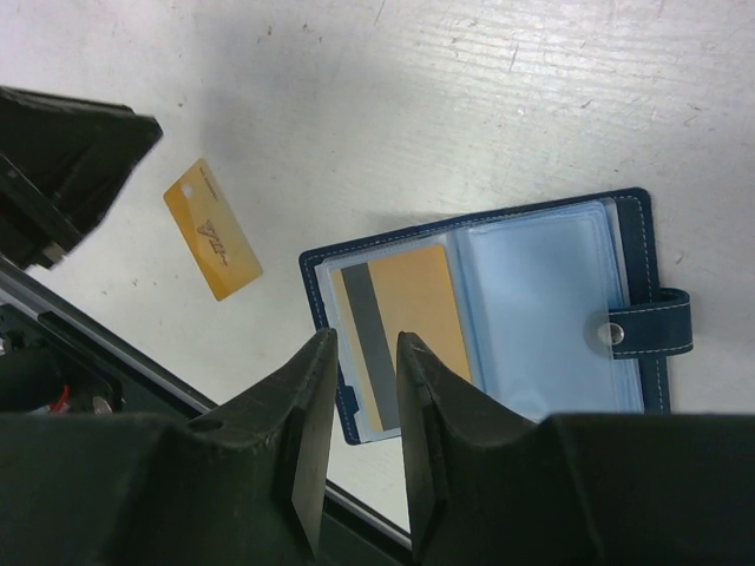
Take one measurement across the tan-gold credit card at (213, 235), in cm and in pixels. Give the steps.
Real size ≈ 8.4 cm
Opposite edges: (182, 176), (240, 286)
Apparent size = √((240 − 182)² + (286 − 176)²) = 124 px
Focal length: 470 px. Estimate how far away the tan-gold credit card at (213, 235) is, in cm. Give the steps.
Depth = focal length × real size ÷ apparent size = 470 × 8.4 ÷ 124 = 31.8 cm
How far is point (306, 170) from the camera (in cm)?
26.0
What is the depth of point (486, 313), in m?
0.213
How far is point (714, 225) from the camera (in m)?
0.173
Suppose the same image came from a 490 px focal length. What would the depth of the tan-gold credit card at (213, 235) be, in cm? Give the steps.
Depth = focal length × real size ÷ apparent size = 490 × 8.4 ÷ 124 = 33.2 cm
